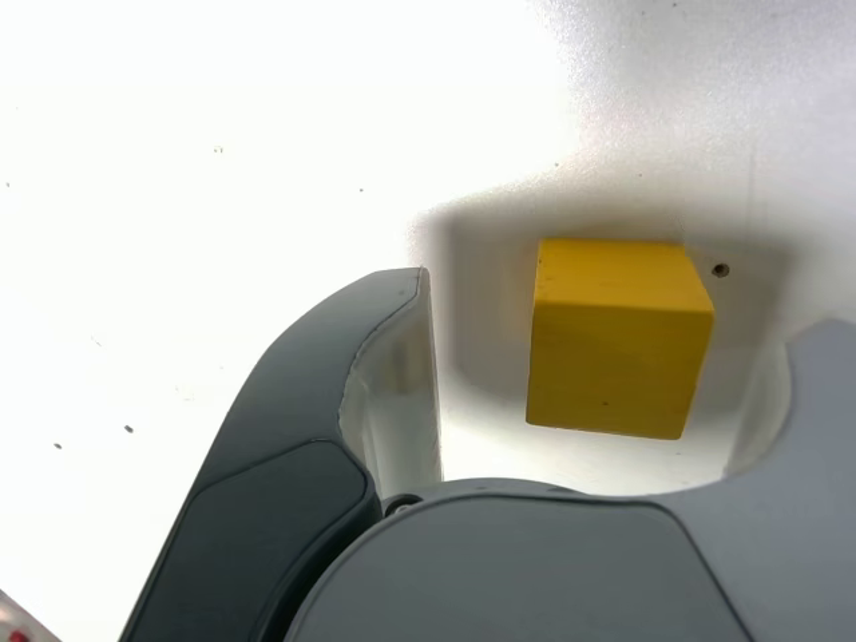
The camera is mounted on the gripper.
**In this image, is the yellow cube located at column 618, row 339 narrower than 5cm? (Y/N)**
Y.

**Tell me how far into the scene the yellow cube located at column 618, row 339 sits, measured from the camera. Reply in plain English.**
Measured from the camera, the yellow cube located at column 618, row 339 is 11.7cm away.

